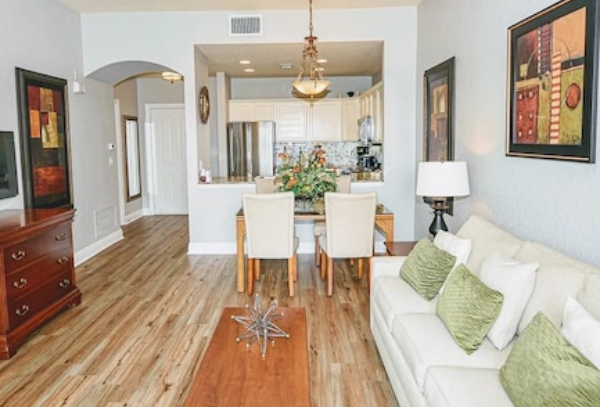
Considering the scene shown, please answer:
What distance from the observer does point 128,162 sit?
924 centimetres

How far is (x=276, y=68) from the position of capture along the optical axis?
7995 mm

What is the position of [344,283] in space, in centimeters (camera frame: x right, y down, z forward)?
(46, 80, 498)

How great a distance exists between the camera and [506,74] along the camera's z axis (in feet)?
10.3

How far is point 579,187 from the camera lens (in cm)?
235

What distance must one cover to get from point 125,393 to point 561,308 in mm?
2387

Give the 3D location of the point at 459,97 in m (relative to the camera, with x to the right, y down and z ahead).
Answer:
(1.36, -0.90, 4.11)

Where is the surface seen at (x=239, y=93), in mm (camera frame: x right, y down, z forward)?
(-1142, -2098, 9453)

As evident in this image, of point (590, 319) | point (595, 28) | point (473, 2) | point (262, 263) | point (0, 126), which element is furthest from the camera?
point (262, 263)

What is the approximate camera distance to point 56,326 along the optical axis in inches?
158

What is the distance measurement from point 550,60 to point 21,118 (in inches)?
176

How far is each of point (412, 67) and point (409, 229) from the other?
196 centimetres

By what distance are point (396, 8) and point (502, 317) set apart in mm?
4425

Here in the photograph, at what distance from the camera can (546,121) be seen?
103 inches

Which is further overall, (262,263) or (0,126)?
(262,263)

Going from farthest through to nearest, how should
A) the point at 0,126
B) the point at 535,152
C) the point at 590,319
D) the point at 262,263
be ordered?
the point at 262,263
the point at 0,126
the point at 535,152
the point at 590,319

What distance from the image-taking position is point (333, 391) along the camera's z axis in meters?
2.87

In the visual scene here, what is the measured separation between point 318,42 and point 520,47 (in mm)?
3272

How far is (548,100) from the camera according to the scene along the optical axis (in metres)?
2.61

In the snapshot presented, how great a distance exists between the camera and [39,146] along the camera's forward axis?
16.5ft

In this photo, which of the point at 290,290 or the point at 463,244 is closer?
the point at 463,244

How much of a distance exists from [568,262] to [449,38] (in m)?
2.84

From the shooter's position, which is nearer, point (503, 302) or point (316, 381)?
point (503, 302)
